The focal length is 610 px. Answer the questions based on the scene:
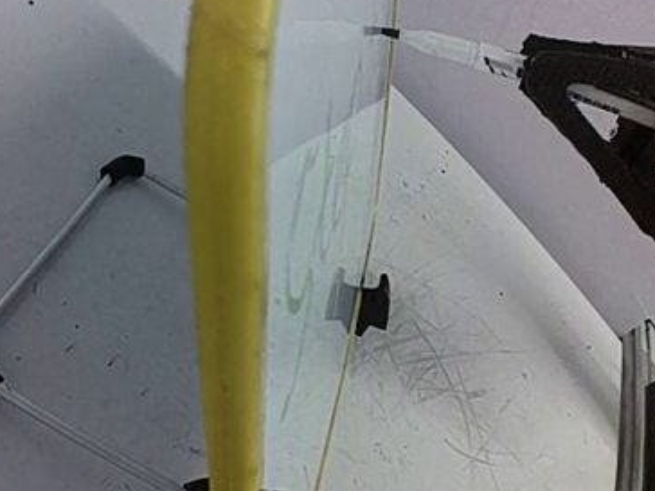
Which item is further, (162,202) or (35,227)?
(162,202)

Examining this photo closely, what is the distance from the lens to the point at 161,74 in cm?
38.6

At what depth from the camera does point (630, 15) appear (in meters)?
0.54

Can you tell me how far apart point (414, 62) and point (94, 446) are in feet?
1.81

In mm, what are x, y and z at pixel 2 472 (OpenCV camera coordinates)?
(-109, 80, 180)

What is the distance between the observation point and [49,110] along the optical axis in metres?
0.30

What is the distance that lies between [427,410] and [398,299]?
0.264ft

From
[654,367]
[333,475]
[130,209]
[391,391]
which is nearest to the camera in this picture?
[333,475]

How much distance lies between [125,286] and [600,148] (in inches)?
8.15

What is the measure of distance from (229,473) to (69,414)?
0.17m

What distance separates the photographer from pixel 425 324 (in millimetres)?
399

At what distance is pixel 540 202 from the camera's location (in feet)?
2.11

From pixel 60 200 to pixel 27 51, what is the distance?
11.3cm

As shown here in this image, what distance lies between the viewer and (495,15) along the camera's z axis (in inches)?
23.61

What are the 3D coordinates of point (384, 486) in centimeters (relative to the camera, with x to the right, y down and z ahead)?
(3.0, 12.0, 29.0)

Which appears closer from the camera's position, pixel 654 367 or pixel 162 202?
pixel 162 202

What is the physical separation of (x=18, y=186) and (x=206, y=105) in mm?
255

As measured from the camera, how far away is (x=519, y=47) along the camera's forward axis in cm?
60.2

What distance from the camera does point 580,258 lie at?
64.4 cm

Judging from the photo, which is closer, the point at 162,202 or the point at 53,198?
the point at 53,198

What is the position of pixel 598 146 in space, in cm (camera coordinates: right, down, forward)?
(10.1, -3.5, 21.0)

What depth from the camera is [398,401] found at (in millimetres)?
335

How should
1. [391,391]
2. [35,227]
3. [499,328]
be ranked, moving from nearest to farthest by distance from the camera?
[35,227] → [391,391] → [499,328]
